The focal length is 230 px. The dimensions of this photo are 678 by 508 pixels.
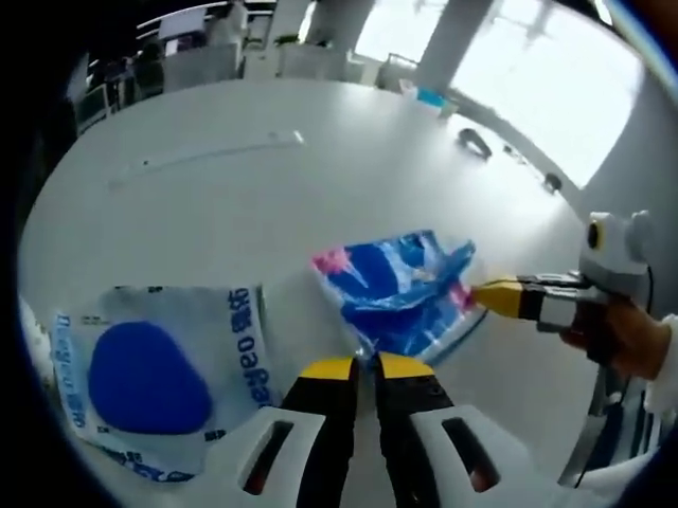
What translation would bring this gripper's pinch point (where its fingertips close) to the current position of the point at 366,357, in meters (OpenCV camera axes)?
(0.007, 0.008, 0.002)

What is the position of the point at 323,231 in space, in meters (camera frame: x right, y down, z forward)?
(-0.031, -0.025, 0.195)

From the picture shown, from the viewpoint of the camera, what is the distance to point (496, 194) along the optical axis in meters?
0.393

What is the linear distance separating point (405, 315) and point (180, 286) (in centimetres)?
16.2

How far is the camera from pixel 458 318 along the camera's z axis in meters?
0.168

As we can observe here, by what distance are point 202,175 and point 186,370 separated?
0.206 metres

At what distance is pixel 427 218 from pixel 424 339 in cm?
15.4

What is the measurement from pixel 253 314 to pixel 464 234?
246mm

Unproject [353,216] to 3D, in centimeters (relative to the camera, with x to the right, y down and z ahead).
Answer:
(-0.5, -4.2, 21.8)

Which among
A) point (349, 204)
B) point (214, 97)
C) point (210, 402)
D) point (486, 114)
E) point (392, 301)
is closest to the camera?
point (210, 402)

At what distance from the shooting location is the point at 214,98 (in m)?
0.352

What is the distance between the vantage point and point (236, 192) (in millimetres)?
195

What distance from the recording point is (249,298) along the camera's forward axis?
0.127 m

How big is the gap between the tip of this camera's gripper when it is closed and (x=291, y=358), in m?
0.040

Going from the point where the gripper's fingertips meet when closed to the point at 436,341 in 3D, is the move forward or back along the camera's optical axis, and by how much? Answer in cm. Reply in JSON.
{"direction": "forward", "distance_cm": 2.4}

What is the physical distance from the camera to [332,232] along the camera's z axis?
19.8cm

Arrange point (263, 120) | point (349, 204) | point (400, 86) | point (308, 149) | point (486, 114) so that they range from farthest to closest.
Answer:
point (486, 114)
point (400, 86)
point (263, 120)
point (308, 149)
point (349, 204)

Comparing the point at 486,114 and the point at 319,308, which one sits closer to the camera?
the point at 319,308

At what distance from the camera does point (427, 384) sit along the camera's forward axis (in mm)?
80

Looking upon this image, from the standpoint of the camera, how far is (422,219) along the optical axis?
0.813 feet

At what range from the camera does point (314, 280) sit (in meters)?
0.164

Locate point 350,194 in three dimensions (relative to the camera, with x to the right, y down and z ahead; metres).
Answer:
(-0.009, -0.071, 0.237)

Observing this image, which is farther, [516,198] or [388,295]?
[516,198]

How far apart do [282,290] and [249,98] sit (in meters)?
0.487

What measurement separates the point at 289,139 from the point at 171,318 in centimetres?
27.8

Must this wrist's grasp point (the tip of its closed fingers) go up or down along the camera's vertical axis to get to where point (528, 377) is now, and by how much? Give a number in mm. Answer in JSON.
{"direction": "down", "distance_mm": 70}
